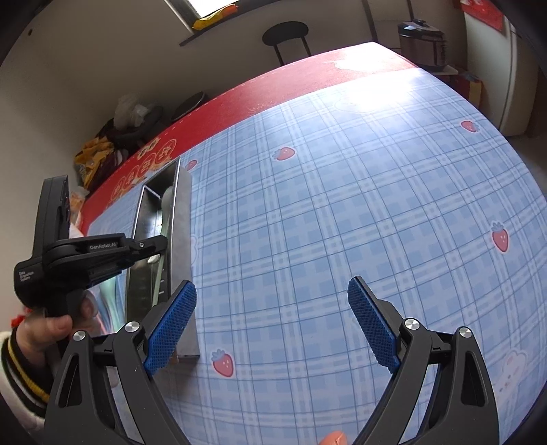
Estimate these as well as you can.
- measured depth of the point at [195, 236]: 26 cm
- camera-nearest of the point at [291, 310] and the point at [346, 158]: the point at [291, 310]
- the point at [242, 140] depth value: 31 cm
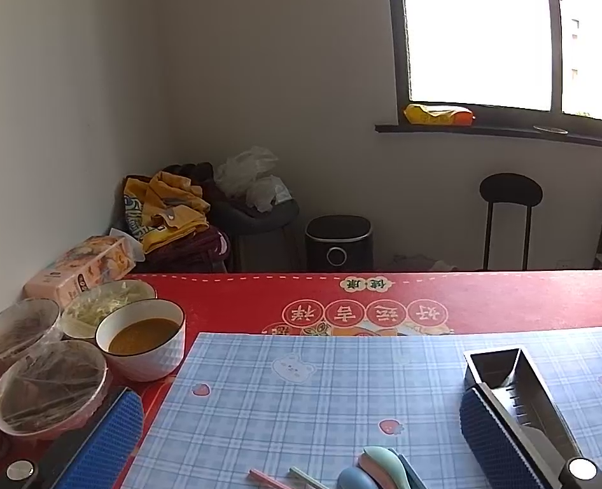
- measured depth of the point at [172, 42]: 129 cm
- camera-nearest of the point at [592, 45] and the point at [299, 407]: the point at [299, 407]
- the point at [224, 215] depth value: 119 cm
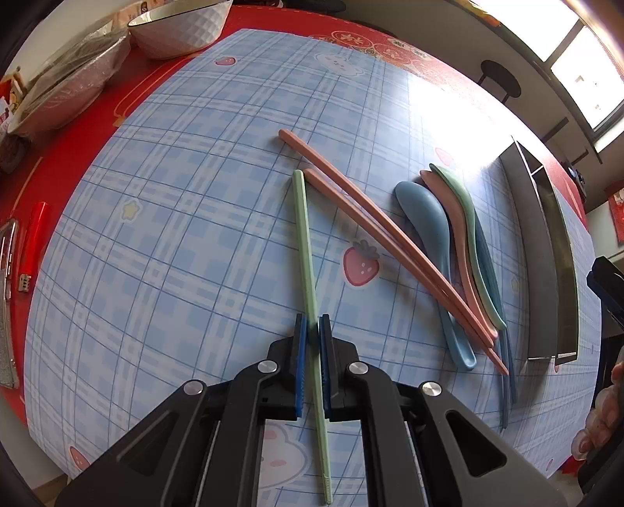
- measured depth of the point at [148, 92]: 17 cm
- camera-nearest of the point at [317, 95] and the point at [405, 202]: the point at [405, 202]
- the point at [214, 229] depth value: 14 cm
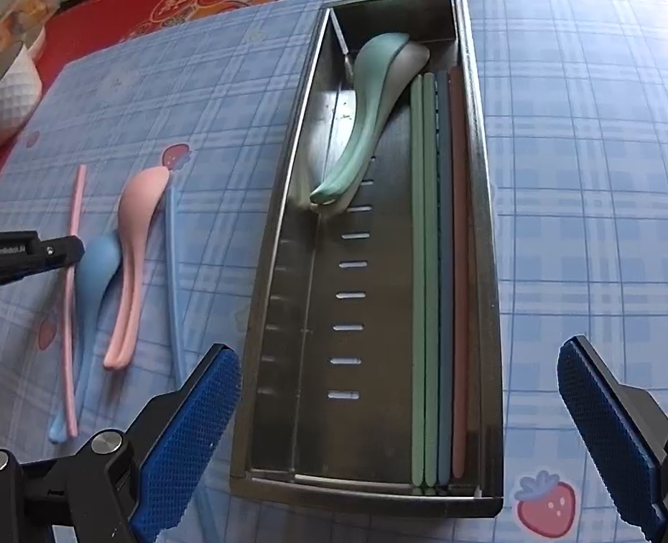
- measured depth of the point at [644, 120]: 20 cm
- camera-nearest of the point at [278, 142] and the point at [80, 107]: the point at [278, 142]
- the point at [587, 319] depth value: 17 cm
